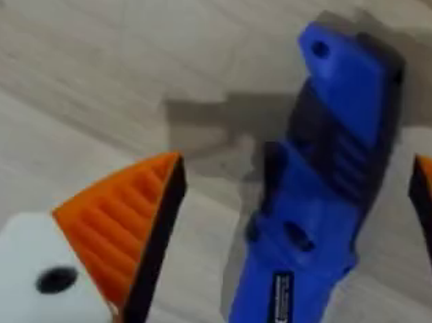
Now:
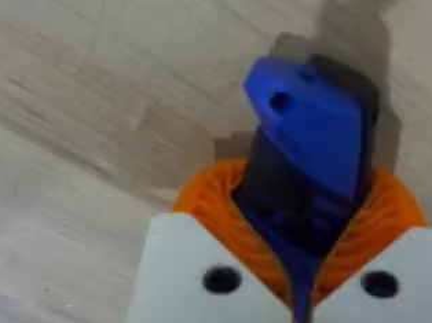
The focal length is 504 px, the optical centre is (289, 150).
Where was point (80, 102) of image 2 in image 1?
[111, 93]
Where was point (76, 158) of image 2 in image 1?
[111, 141]
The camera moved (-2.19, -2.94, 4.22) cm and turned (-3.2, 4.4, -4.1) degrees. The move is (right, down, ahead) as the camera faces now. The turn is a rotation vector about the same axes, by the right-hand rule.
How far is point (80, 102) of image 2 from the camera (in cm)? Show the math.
Same point in image 1: (111, 93)
Lens distortion: small
Corrected for the turn = (111, 93) rotated by (3.2, -4.4, 4.1) degrees = (70, 48)
Shift in y = 48 - 102 = -54 px
Pixels from centre = 48 - 150 = -102 px
Depth = (focal length * move down - pixels from centre * move ahead) / shift = (504 * (-2.94) - (-102) * 4.22) / (-54) = (-1481.76 - (-430.44)) / (-54) = -1051.32 / (-54) = 19.5 cm
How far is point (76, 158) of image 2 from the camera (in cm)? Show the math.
Same point in image 1: (111, 141)
Lens distortion: small
Corrected for the turn = (111, 141) rotated by (3.2, -4.4, 4.1) degrees = (68, 98)
Shift in y = 98 - 158 = -60 px
Pixels from centre = 98 - 150 = -52 px
Depth = (focal length * move down - pixels from centre * move ahead) / shift = (504 * (-2.94) - (-52) * 4.22) / (-60) = (-1481.76 - (-219.44)) / (-60) = -1262.32 / (-60) = 21.0 cm
